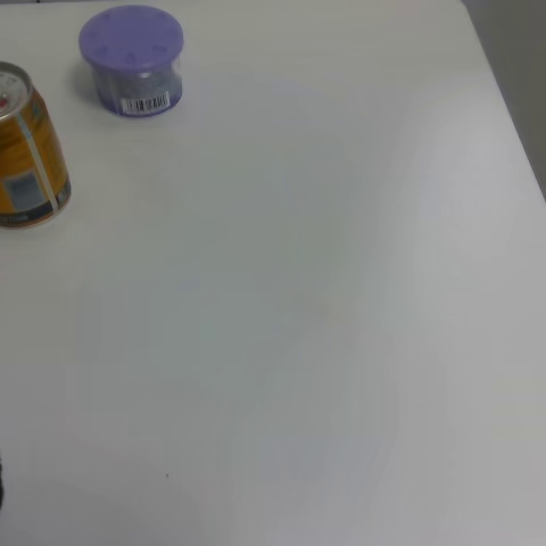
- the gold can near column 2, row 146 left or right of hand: left
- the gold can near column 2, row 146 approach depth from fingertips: 31.5 cm
